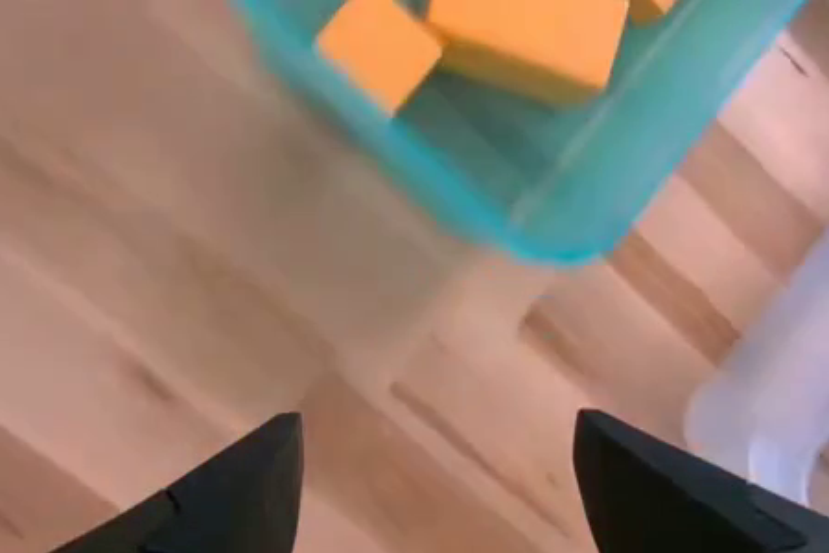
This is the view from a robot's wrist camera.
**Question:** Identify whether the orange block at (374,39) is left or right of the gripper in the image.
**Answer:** Pretty sure it's left.

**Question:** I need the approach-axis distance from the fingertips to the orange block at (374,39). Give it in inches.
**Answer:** The orange block at (374,39) is 3.8 in ahead.

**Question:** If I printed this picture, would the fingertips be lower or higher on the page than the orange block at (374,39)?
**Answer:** The fingertips are lower in the picture.

